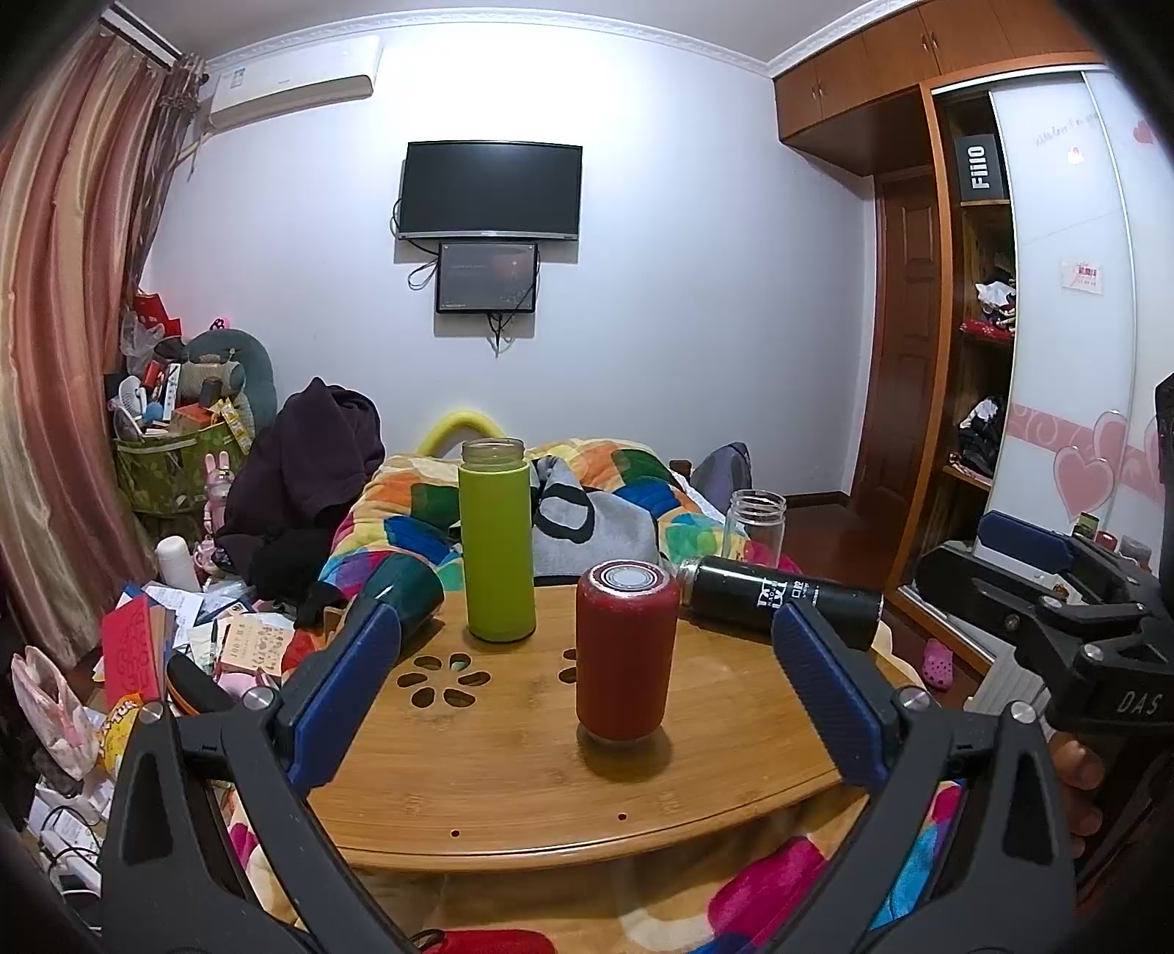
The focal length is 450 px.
Making a collage where they overlap and the real depth order is kept, which of the red cup seen at [625, 601] or the green bottle seen at [495, 472] goes in front?
the red cup

If you moved straight from the lens to each object at the same pace, which trip, to the green bottle seen at [495, 472] or the red cup seen at [625, 601], would be quicker?
the red cup

